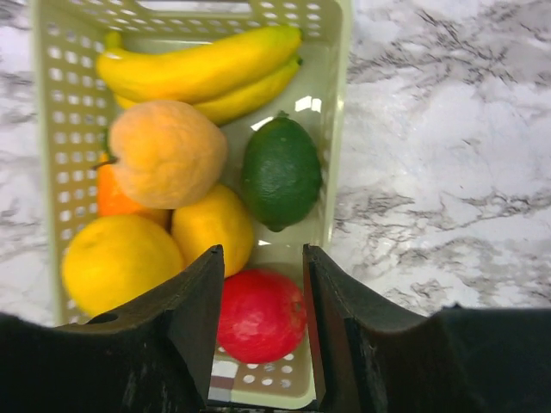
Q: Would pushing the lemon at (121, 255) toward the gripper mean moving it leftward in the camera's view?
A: no
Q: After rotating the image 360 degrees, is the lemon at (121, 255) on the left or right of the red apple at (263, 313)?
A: left
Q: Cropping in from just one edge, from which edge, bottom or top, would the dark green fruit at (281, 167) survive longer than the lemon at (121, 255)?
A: bottom
